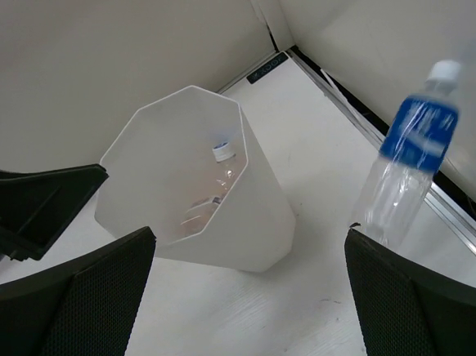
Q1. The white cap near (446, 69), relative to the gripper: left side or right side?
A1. Hmm, right.

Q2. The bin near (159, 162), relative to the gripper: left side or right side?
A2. Hmm, left.

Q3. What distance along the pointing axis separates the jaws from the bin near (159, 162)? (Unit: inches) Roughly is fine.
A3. That'd be 11 in.

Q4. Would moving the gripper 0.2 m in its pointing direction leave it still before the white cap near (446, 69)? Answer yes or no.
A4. yes

